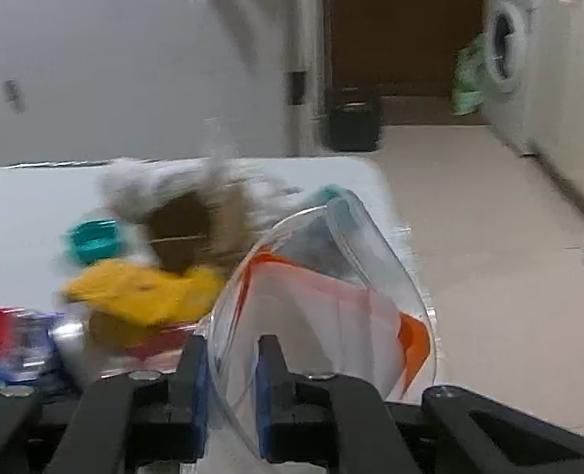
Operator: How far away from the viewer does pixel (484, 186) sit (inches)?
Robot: About 93.1 inches.
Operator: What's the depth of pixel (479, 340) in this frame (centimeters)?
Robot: It's about 153.0 centimeters away.
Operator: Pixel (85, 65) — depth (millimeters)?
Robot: About 1130 millimeters.
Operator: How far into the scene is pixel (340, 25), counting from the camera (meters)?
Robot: 3.102 meters or so.
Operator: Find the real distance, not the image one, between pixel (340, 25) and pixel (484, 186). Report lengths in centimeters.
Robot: It comes to 132.2 centimeters.
